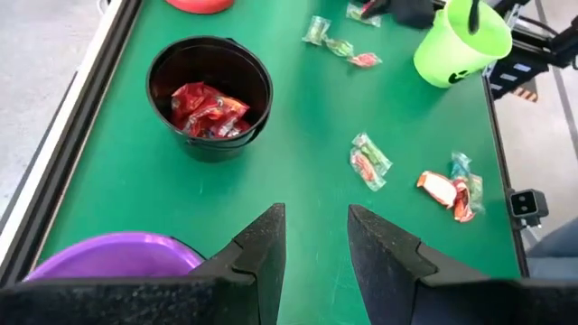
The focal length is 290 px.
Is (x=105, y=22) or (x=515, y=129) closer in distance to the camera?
(x=105, y=22)

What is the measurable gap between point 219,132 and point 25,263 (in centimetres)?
26.9

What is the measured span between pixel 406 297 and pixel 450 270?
0.036 feet

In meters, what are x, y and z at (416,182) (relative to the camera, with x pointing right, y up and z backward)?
(0.220, -0.031, -0.513)

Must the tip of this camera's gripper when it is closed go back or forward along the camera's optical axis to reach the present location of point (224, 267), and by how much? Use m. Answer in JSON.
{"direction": "back", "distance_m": 0.049}

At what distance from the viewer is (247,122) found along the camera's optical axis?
43.9 cm

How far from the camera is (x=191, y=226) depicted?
39.3 cm

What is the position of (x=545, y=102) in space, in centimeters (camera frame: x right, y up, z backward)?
(186.8, 46.1, -212.4)

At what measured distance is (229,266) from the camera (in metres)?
0.06

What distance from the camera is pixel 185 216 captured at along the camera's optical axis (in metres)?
0.40

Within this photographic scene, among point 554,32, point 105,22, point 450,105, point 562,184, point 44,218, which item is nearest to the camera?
point 44,218

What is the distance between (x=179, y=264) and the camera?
26.4 cm

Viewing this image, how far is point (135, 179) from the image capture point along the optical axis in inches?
15.59

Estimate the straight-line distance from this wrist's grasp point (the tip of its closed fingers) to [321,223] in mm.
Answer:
341

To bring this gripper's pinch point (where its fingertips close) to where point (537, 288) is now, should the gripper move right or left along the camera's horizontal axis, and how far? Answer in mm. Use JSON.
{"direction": "right", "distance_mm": 20}

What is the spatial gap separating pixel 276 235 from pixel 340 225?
385mm

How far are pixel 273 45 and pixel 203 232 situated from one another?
1.156ft

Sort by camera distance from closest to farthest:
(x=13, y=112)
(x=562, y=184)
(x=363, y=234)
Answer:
(x=363, y=234), (x=13, y=112), (x=562, y=184)

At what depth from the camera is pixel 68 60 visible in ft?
4.15

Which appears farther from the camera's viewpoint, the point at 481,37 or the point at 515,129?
the point at 515,129

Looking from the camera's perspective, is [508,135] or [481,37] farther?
[508,135]

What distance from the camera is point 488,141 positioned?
1.954 feet

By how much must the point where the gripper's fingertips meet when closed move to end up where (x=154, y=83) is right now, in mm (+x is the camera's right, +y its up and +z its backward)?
(-173, 117, -237)

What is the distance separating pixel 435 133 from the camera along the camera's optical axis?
0.56m

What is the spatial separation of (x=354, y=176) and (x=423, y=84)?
0.28 meters

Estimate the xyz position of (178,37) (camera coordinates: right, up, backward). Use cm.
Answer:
(-19.1, 21.6, -49.0)

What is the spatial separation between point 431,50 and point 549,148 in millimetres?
2035
